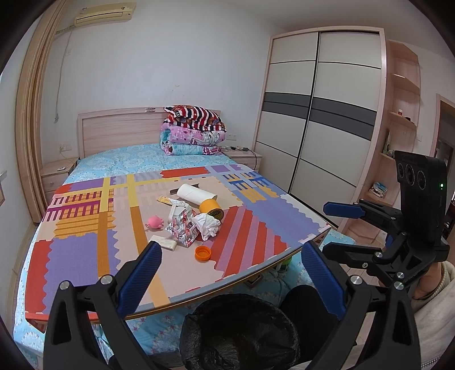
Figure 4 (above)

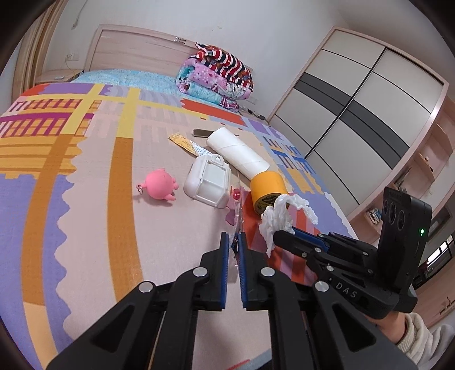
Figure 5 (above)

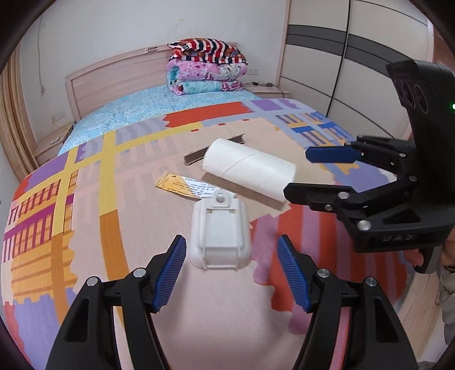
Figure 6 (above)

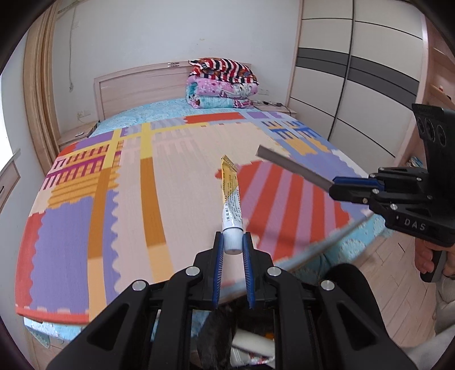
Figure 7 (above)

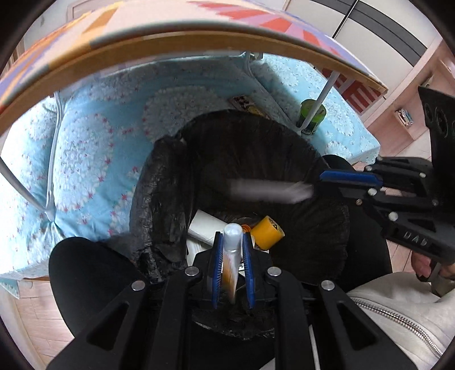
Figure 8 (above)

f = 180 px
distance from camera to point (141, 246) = 4.6 inches
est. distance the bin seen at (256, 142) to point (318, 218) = 5.4 inches
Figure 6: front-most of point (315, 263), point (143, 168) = point (315, 263)
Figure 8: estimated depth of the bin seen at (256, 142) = 8.0 inches
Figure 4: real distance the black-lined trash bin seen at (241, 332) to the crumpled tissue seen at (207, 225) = 12.5 inches
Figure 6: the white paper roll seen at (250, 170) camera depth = 7.0 inches
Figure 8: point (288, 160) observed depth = 8.7 inches
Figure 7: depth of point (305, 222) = 9.2 inches
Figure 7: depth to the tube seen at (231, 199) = 5.6 inches
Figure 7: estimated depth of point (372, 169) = 51.2 inches
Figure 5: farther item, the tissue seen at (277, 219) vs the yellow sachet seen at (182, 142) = the yellow sachet
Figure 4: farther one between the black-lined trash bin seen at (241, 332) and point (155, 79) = point (155, 79)
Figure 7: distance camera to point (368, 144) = 50.0 inches
